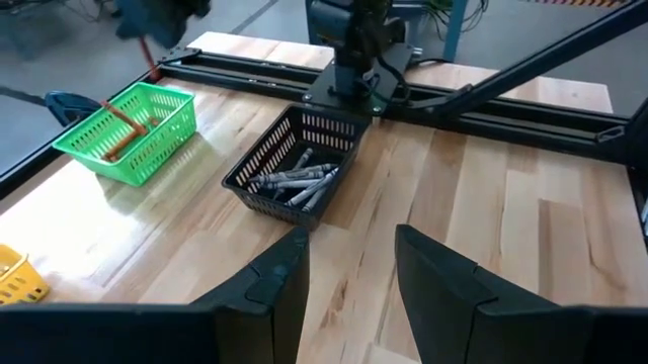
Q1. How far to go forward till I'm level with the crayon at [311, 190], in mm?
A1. Looks like 255 millimeters.

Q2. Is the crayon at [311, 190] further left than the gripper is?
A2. Yes.

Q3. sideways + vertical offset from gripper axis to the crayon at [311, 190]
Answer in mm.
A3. The gripper should go 28 millimeters left and 79 millimeters down.

